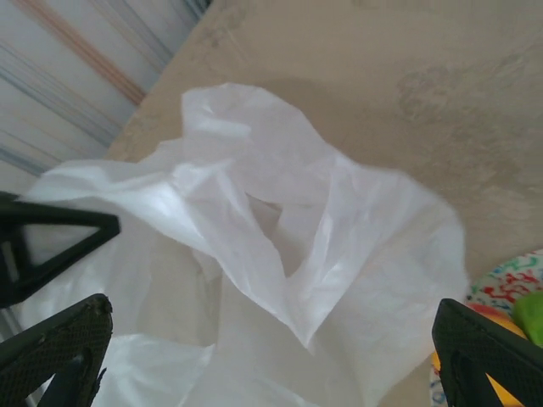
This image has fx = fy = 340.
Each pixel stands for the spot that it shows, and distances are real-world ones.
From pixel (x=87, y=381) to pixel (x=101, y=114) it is 67.8 centimetres.
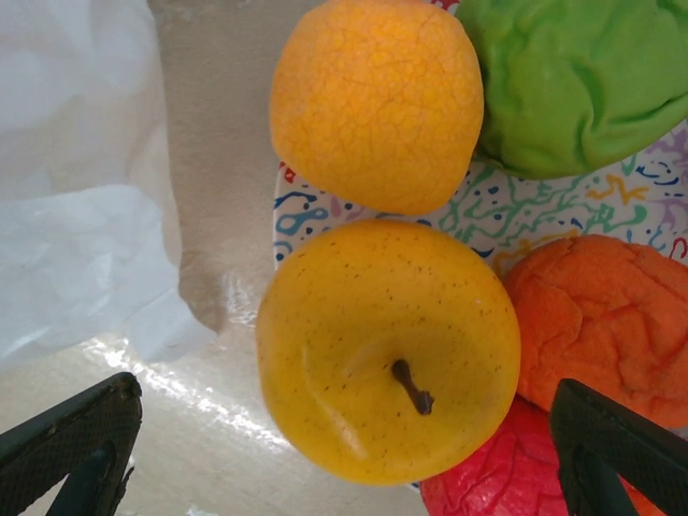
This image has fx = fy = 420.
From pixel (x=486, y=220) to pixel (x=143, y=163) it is 14.1 centimetres.
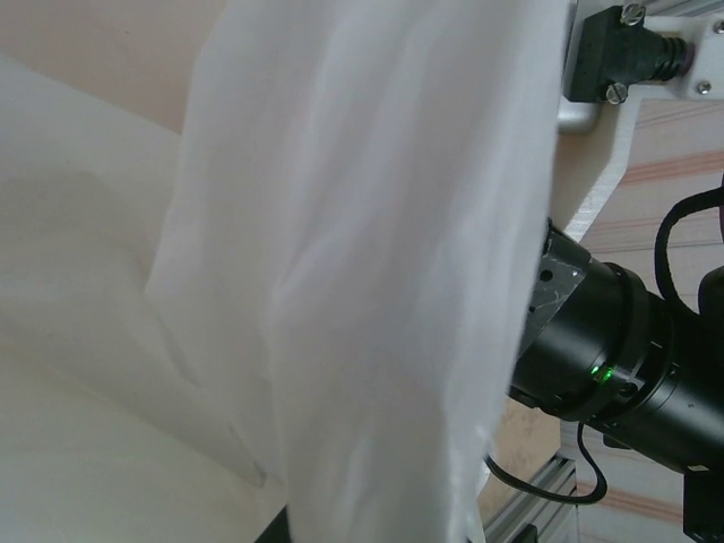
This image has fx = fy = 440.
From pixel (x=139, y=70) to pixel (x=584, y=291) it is 23.7 centimetres.
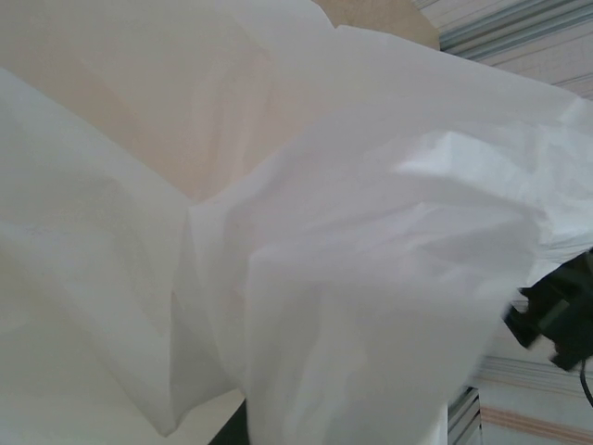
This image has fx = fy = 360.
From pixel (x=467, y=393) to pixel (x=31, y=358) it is 74.8 centimetres.
